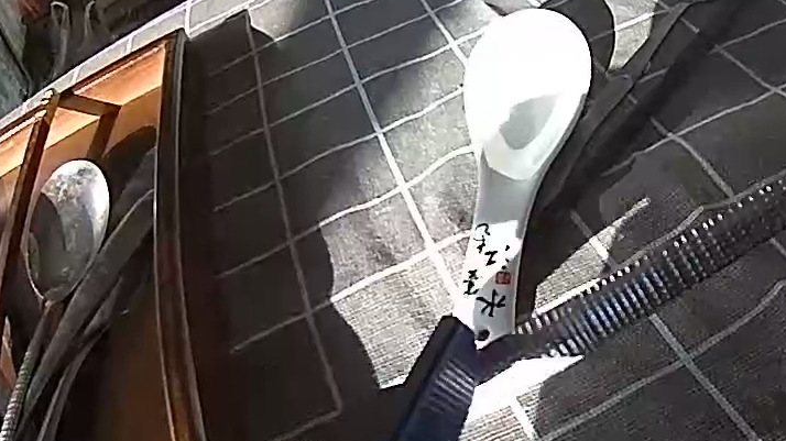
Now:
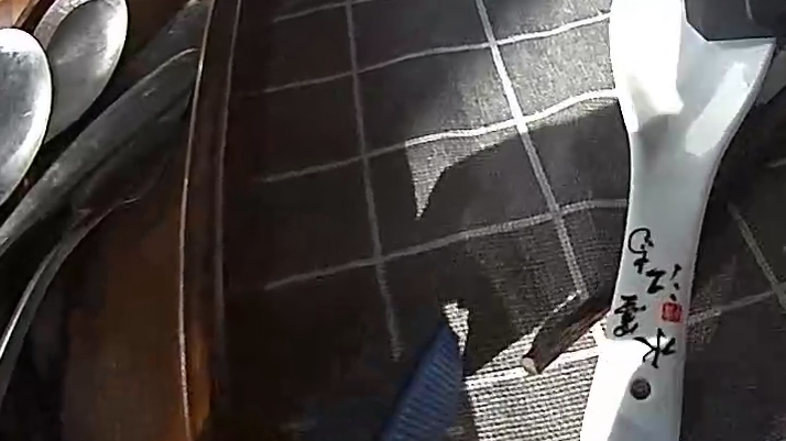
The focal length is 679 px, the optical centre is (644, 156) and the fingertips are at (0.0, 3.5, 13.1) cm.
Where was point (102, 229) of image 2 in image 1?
[107, 336]
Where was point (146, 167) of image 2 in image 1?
[133, 287]
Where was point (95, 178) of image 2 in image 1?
[108, 299]
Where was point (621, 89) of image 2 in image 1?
[474, 142]
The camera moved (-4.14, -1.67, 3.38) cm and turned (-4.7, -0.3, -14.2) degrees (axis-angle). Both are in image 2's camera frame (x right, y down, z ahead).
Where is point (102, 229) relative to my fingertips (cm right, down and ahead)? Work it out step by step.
Same point in image 1: (107, 336)
Lens distortion: noticeable, but triangulation still works here
With the camera's turn undone = (107, 336) rotated by (4.7, 0.3, 14.2) degrees = (98, 144)
Disparity in y = 144 − 229 = -85 px
Pixels from centre = 144 − 156 = -12 px
Depth = (focal length × move down − pixels from centre × move ahead) / disparity = (679 × (-1.67) − (-12) × 3.38) / (-85) = (-1133.93 − (-40.56)) / (-85) = -1093.37 / (-85) = 12.9 cm
Right of the camera ≈ -13.6 cm
Down from the camera ≈ 1.8 cm
Offset = (right, down, depth) − fingertips = (-13.6, 1.8, 12.9) − (0.0, 3.5, 13.1) = (-13.6, -1.7, -0.2) cm
Between the fingers? no
